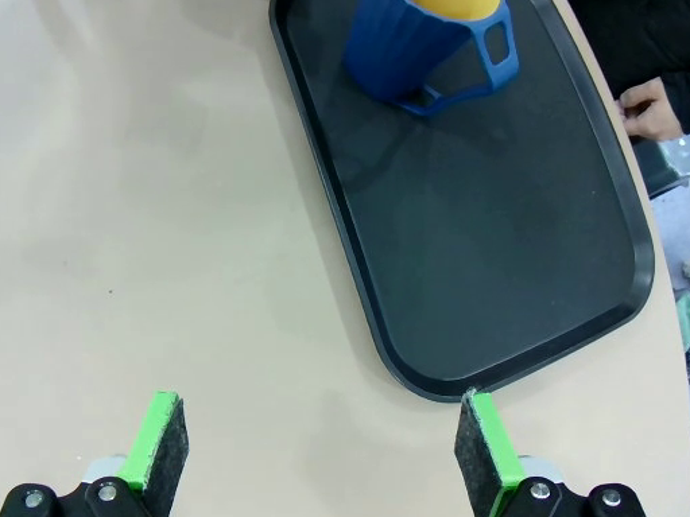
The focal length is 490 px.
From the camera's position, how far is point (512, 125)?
1.196ft

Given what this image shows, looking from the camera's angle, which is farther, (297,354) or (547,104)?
(547,104)

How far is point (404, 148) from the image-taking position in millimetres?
342

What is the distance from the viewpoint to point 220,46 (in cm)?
32.7

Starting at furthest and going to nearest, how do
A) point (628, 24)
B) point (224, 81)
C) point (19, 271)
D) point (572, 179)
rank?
point (628, 24) > point (572, 179) > point (224, 81) > point (19, 271)

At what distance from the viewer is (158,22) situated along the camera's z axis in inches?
12.59

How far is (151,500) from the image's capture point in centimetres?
9.1

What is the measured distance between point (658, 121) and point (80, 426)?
0.643 meters

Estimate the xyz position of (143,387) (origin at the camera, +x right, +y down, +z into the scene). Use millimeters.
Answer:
(-128, 82, 285)

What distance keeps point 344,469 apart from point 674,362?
1.054 ft

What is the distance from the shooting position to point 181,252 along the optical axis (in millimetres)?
302

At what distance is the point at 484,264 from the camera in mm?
342

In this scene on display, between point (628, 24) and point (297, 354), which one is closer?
point (297, 354)

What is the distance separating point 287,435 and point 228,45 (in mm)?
278

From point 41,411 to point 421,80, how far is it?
13.25 inches

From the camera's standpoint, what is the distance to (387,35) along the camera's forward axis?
264mm

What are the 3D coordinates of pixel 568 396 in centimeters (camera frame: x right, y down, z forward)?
(17.7, 10.7, 34.7)

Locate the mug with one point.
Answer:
[427,23]
